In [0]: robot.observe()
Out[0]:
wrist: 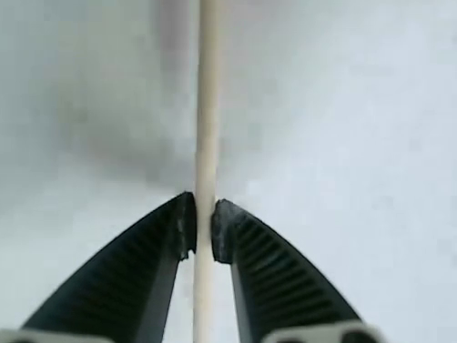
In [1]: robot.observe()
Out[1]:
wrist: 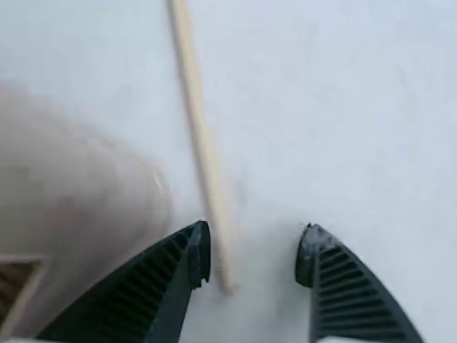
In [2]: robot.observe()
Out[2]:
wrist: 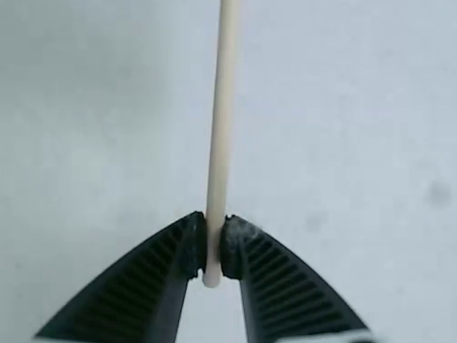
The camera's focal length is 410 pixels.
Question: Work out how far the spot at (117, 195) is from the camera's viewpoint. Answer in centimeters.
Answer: 21.6 centimetres

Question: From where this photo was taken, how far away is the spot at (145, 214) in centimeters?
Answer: 22.1 centimetres

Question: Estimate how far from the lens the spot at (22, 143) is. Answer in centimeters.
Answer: 19.9 centimetres

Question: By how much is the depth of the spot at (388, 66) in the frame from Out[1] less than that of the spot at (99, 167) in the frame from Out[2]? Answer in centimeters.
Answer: 5.7 centimetres

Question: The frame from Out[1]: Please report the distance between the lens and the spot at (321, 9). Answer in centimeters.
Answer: 15.9 centimetres

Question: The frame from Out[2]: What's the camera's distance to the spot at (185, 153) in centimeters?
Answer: 21.1 centimetres

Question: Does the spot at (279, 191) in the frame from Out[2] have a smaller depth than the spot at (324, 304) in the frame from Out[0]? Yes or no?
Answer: no

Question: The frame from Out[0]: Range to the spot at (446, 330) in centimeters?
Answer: 19.8 centimetres

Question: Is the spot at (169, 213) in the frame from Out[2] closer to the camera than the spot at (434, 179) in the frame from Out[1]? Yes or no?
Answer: no

